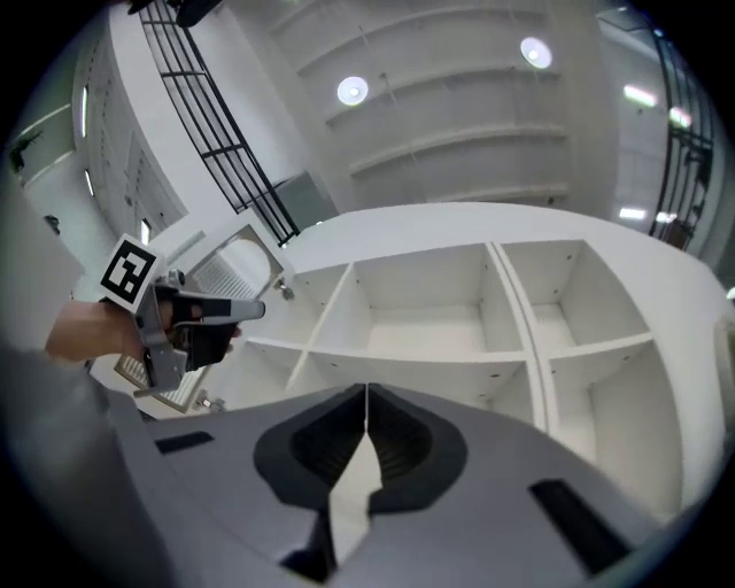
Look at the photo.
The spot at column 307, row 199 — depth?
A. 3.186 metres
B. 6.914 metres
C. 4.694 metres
A.

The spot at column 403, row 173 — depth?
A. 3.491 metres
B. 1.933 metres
A.

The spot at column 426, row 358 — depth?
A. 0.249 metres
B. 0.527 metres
A.

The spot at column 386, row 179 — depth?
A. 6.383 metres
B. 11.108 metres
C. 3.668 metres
C.

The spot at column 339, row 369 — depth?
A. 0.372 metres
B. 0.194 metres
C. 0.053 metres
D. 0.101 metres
A.

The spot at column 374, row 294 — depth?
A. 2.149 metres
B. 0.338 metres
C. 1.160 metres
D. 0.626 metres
D.

